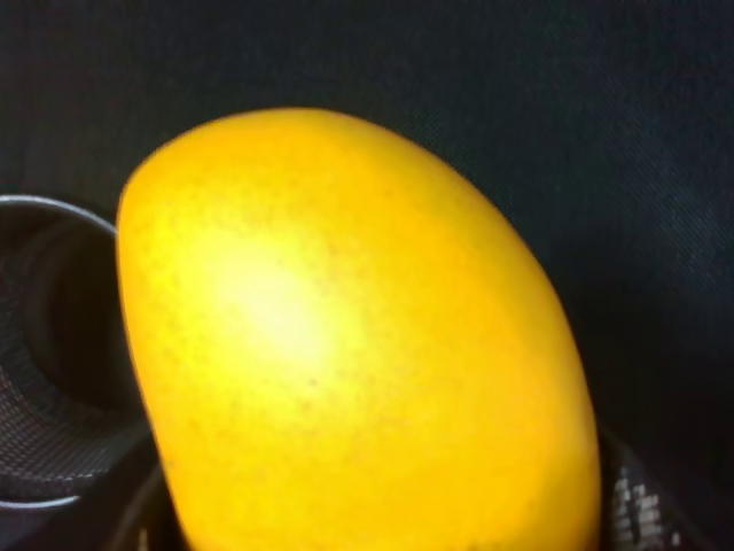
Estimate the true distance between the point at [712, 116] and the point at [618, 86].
Looks like 4.4 cm.

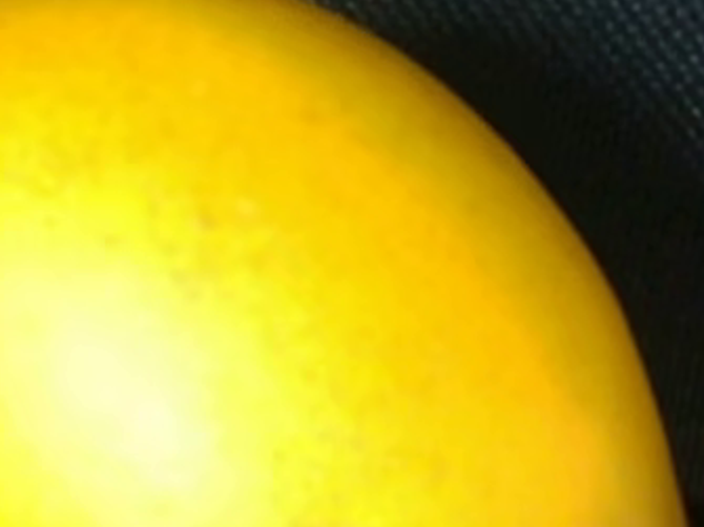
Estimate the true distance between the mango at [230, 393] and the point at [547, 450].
Looks like 2.2 cm.

